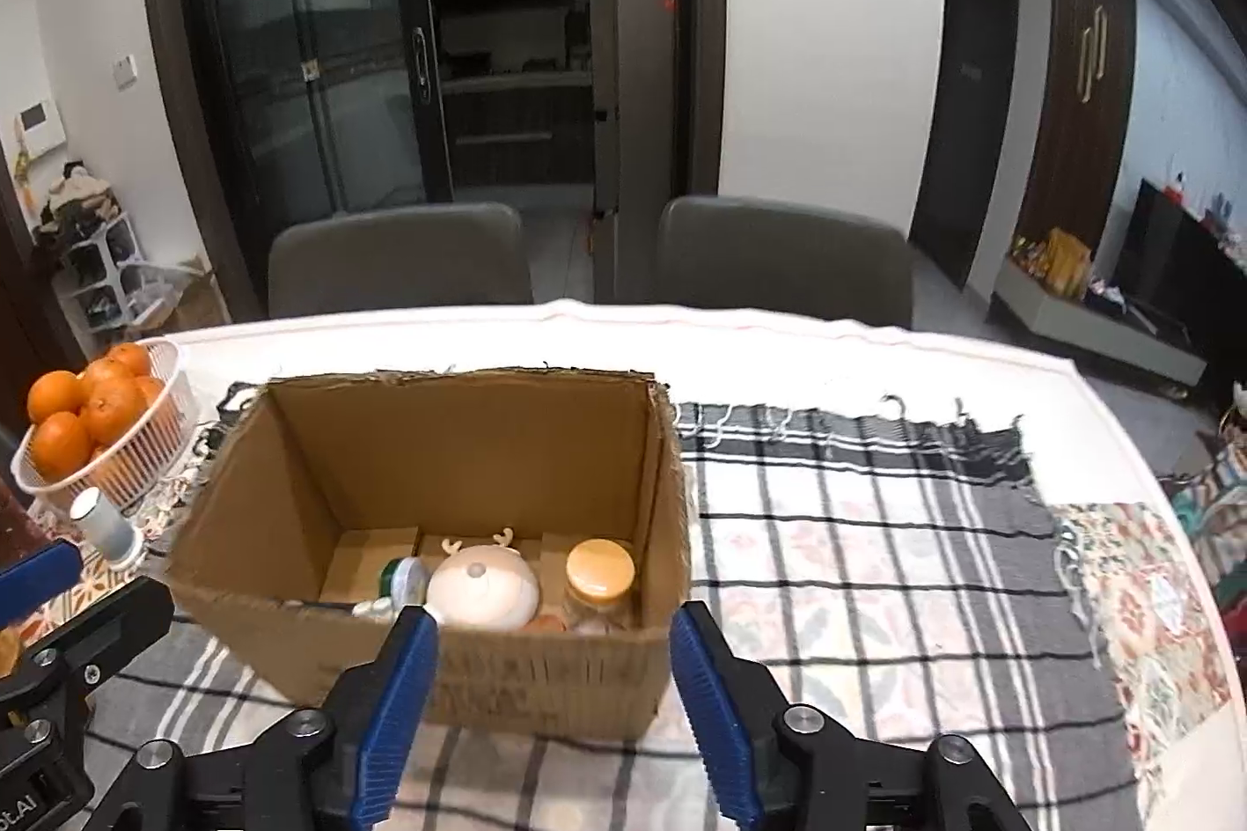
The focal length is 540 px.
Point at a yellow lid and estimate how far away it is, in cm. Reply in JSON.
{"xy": [598, 563], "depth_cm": 31.6}
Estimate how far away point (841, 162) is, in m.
1.093
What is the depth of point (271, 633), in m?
0.215
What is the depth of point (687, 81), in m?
1.086
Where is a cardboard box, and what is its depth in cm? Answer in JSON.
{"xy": [340, 472], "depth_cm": 34.7}
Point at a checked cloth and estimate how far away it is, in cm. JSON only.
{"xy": [877, 560], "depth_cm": 35.9}
